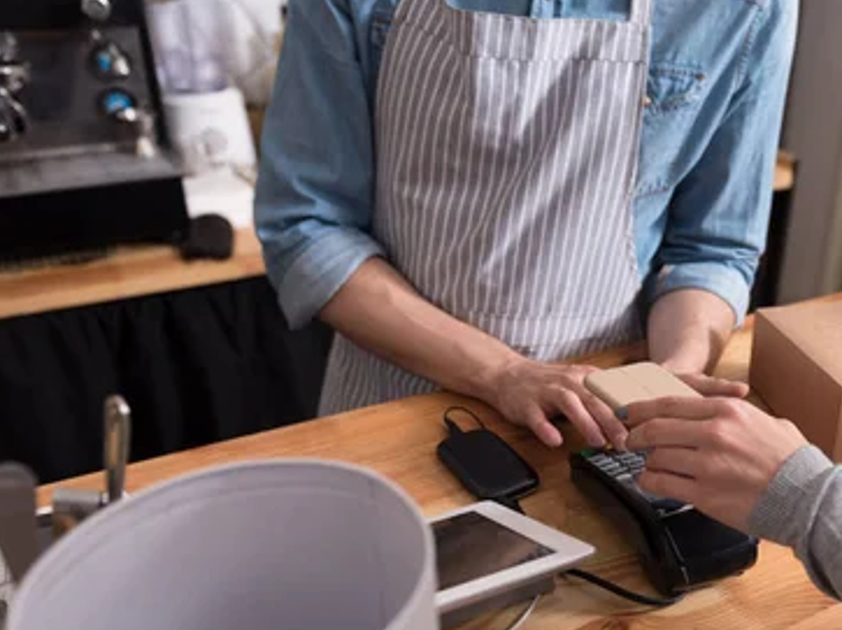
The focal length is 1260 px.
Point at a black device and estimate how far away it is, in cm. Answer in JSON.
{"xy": [661, 524], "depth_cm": 95.4}
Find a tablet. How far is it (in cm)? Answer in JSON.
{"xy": [494, 554], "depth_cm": 92.9}
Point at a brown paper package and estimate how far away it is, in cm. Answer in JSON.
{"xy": [833, 373], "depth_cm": 109.5}
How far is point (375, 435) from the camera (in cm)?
113.3
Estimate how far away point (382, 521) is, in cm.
60.0
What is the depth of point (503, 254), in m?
1.267
